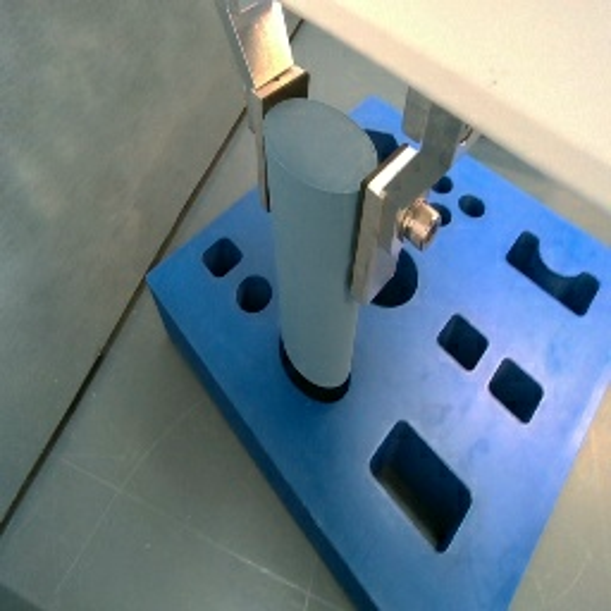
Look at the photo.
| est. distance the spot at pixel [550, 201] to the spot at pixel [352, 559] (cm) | 31.2 |
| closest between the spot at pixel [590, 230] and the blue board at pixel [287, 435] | blue board at pixel [287, 435] |
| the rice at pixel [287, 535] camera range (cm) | Not in view. |
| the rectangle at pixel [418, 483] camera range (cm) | 21.3 |
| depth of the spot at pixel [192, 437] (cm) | 24.3 |
